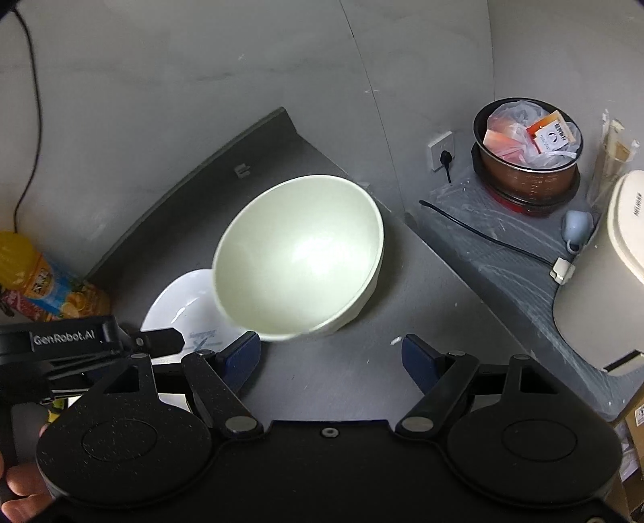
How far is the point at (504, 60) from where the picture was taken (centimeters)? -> 49.6 centimeters
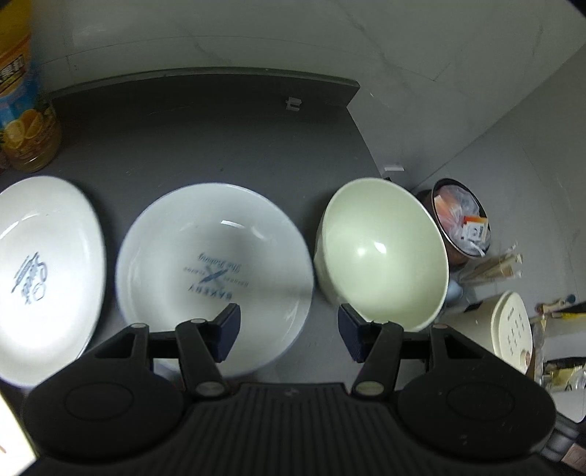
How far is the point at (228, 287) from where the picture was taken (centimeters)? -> 24.7 centimeters
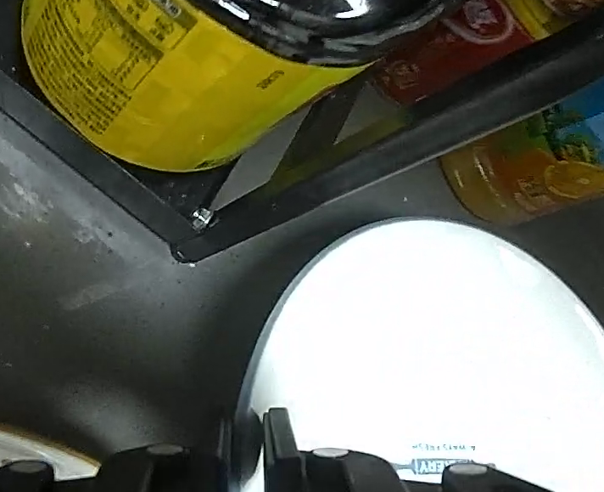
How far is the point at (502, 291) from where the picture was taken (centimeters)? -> 22.1 centimeters
